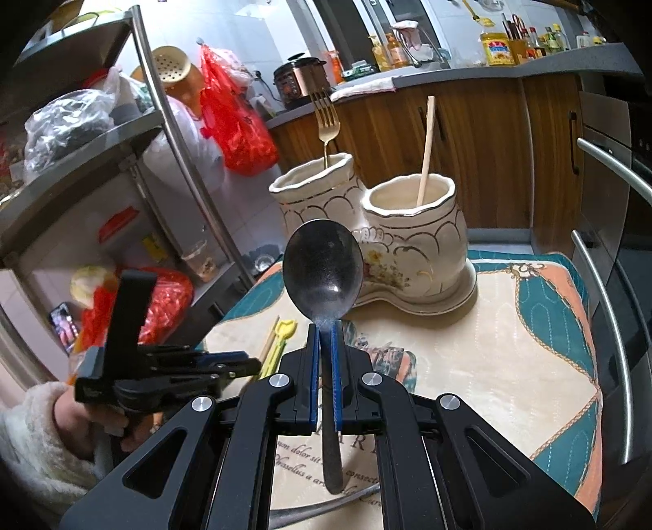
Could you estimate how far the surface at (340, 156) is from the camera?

227 millimeters.

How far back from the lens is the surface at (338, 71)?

1275 millimeters.

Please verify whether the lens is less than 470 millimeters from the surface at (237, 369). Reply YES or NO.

YES.

